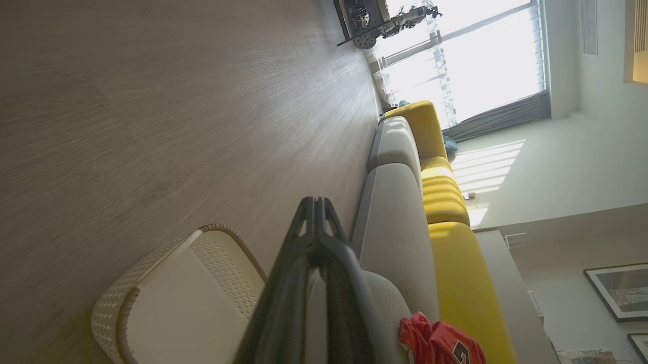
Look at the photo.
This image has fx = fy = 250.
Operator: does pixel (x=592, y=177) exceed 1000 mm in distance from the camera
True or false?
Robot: True
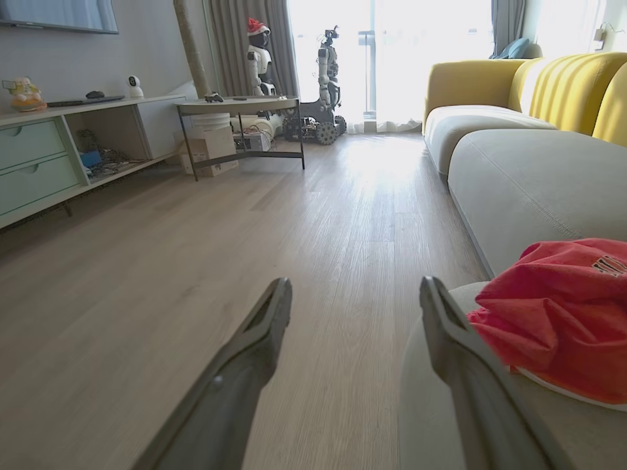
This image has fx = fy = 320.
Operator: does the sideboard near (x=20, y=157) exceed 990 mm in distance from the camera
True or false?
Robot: True
